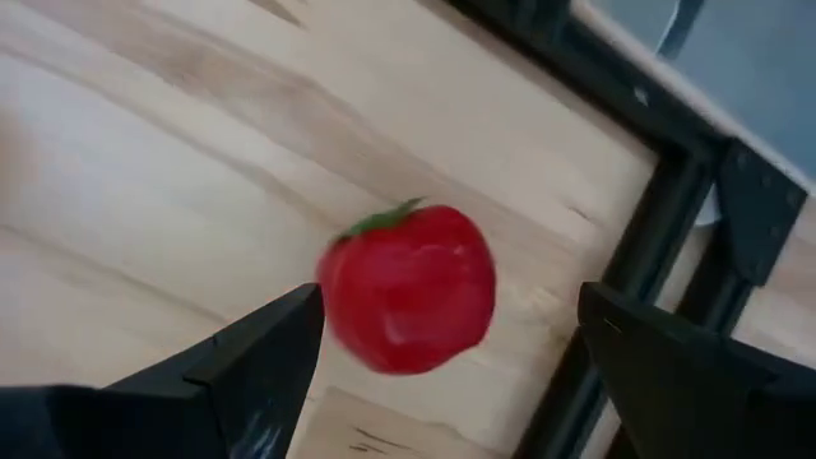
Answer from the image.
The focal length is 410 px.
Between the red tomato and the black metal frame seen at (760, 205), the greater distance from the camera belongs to the black metal frame.
